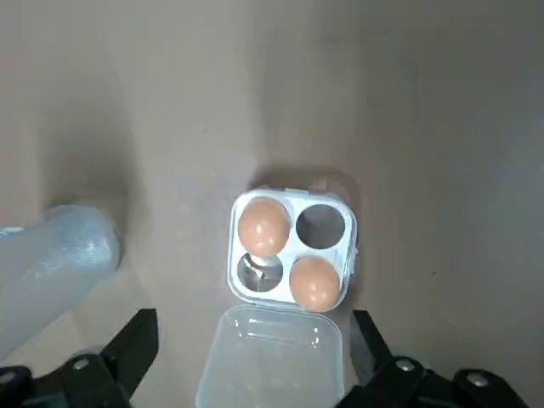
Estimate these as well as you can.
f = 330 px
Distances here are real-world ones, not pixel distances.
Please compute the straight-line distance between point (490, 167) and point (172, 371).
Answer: 37.1 cm
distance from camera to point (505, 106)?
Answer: 26.5 cm
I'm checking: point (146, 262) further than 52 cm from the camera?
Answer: no
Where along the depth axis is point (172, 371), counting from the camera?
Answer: 35.5 cm
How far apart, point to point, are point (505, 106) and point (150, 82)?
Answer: 29.8 cm
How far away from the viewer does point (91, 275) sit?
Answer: 28.8 cm
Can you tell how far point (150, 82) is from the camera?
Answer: 28.7 cm
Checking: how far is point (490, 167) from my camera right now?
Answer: 27.7 cm
